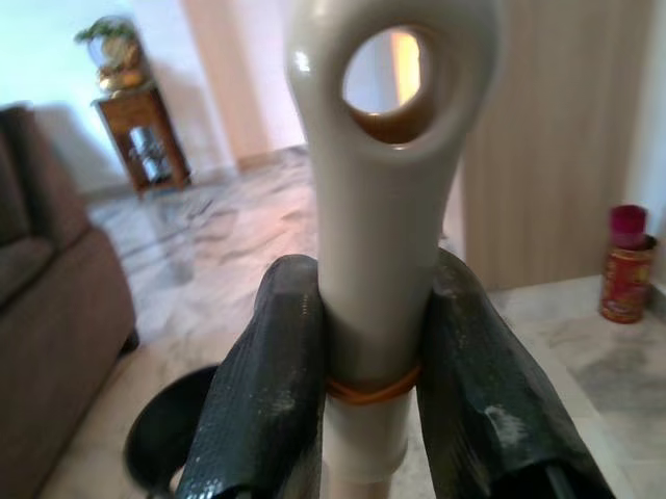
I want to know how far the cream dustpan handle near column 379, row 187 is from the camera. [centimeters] 5.9 centimeters.
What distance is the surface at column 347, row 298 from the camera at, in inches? 2.8 inches.
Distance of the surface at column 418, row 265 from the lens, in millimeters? 68 millimeters.
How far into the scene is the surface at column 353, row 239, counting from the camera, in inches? 2.5 inches.
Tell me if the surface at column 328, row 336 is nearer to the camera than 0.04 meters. No.
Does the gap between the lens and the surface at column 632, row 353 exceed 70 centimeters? Yes.
